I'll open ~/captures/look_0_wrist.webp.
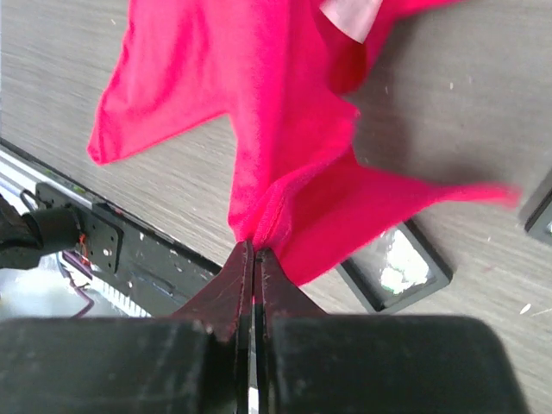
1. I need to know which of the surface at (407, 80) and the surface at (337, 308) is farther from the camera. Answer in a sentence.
Of the surface at (407, 80) and the surface at (337, 308), the more distant from the viewpoint is the surface at (337, 308).
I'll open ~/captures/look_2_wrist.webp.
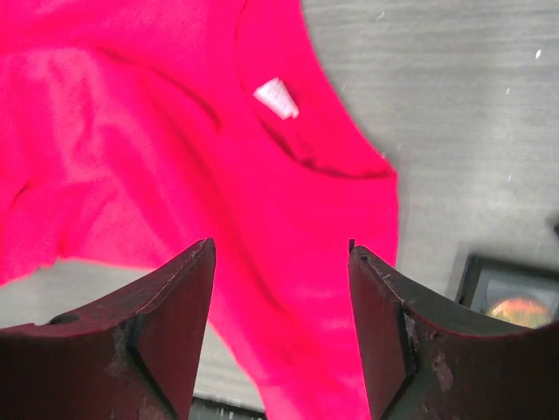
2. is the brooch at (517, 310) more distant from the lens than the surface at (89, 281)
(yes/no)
no
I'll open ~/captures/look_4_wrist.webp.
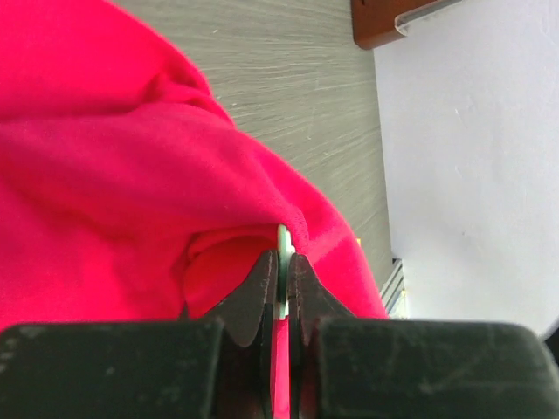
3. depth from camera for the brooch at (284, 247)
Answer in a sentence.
Seen from the camera, the brooch at (284, 247) lies at a depth of 13.9 cm.
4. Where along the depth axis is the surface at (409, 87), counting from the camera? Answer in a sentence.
By my estimate, the surface at (409, 87) is 67.8 cm from the camera.
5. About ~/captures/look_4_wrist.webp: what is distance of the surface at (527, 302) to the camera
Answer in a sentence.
Looking through the camera, the surface at (527, 302) is about 69.8 cm away.
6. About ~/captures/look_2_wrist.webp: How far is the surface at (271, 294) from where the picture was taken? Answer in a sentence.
The camera sees the surface at (271, 294) at a depth of 29.0 cm.
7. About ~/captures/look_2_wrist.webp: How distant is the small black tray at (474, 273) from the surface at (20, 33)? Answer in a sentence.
A string stretched from the surface at (20, 33) to the small black tray at (474, 273) would measure 39.1 cm.
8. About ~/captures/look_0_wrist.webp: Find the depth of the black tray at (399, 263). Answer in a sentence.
Looking through the camera, the black tray at (399, 263) is about 30.6 cm away.
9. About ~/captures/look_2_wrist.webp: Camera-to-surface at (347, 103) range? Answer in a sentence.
By my estimate, the surface at (347, 103) is 25.3 cm from the camera.
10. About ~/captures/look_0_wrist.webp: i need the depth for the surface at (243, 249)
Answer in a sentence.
Measured from the camera, the surface at (243, 249) is 12.8 cm away.
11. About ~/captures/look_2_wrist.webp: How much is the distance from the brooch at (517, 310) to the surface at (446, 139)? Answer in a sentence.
The direct distance between the brooch at (517, 310) and the surface at (446, 139) works out to 12.0 cm.
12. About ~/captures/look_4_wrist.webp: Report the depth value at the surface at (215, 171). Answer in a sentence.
Relative to the camera, the surface at (215, 171) sits at a depth of 18.5 cm.
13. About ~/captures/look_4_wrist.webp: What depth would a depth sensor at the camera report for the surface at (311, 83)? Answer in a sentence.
Looking through the camera, the surface at (311, 83) is about 47.8 cm away.
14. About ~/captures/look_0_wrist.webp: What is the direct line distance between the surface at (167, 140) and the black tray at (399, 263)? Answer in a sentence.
The straight-line distance between the surface at (167, 140) and the black tray at (399, 263) is 27.4 cm.
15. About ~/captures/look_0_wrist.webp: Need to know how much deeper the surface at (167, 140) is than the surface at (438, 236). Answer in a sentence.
The range offset of the surface at (167, 140) beyond the surface at (438, 236) is 12.6 cm.
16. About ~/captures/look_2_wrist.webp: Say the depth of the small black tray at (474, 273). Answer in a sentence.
The distance between the lens and the small black tray at (474, 273) is 24.5 cm.
